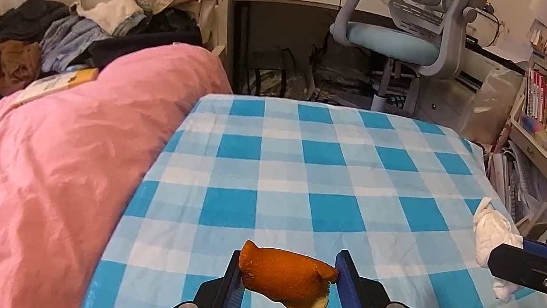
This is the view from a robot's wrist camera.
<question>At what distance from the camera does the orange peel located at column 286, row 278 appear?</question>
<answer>about 10.5 cm</answer>
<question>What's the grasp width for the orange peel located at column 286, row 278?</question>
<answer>about 2.3 cm</answer>
